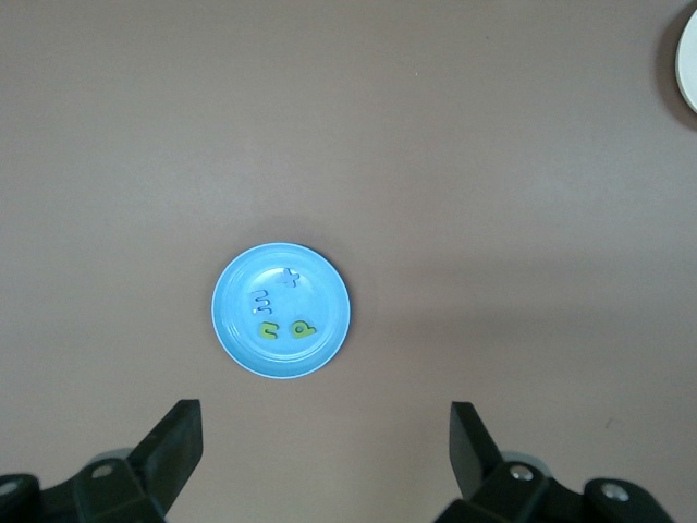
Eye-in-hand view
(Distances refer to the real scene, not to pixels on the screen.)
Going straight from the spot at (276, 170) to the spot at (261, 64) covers 15 centimetres.
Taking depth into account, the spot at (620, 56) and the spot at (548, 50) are 10 centimetres apart.
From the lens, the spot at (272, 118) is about 60 centimetres away.
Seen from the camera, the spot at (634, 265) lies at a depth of 62 centimetres.
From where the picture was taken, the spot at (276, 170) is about 61 centimetres away.
